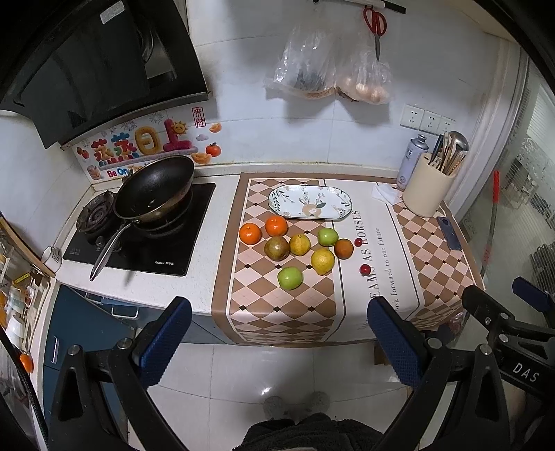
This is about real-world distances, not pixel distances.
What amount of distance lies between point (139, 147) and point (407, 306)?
3.742ft

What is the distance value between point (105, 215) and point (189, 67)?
656 millimetres

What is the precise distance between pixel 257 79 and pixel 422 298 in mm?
832

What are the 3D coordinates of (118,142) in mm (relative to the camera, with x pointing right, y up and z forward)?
(-714, 413, 679)

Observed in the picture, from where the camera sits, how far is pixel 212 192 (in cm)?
77.7

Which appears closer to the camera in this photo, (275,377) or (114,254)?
(114,254)

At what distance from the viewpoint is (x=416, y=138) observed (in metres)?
0.63

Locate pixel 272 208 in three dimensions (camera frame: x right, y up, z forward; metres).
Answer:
(-0.021, 0.085, 0.677)

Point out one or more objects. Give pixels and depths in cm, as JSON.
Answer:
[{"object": "empty oval plate", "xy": [310, 202], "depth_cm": 72.0}, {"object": "brownish pear", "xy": [276, 247], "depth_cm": 55.2}, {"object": "green apple", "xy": [328, 237], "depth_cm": 58.5}, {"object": "lemon", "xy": [322, 260], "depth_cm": 52.7}, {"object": "darker orange", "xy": [344, 248], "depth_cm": 55.8}, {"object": "yellow pear", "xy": [299, 244], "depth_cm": 56.8}]

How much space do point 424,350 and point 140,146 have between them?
3.346ft

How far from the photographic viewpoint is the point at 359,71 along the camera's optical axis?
43.4cm

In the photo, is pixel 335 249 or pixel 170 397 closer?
pixel 335 249

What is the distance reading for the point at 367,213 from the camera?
0.69 m

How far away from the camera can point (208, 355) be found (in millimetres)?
1090

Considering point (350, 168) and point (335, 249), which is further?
point (350, 168)

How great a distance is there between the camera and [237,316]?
496 mm

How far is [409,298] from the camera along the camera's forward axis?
496mm

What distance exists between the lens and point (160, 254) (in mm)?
599
